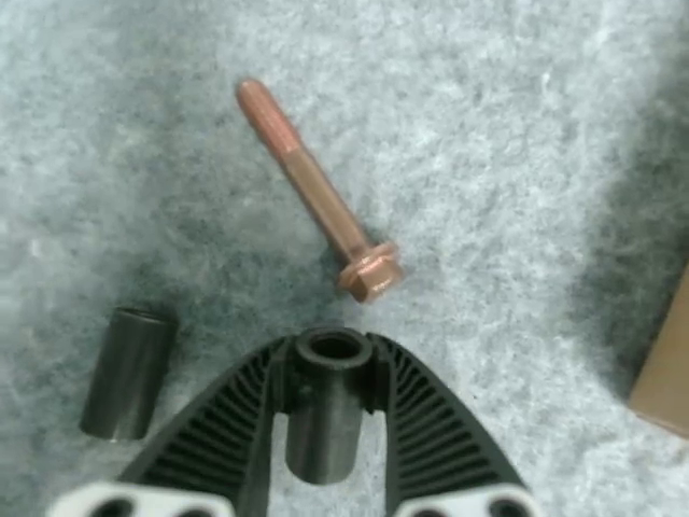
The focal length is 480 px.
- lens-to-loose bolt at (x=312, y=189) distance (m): 0.137
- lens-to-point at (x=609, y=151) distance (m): 0.138
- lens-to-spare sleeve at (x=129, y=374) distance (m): 0.131
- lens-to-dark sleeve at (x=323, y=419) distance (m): 0.109
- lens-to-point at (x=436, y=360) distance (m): 0.135
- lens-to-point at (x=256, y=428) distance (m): 0.091
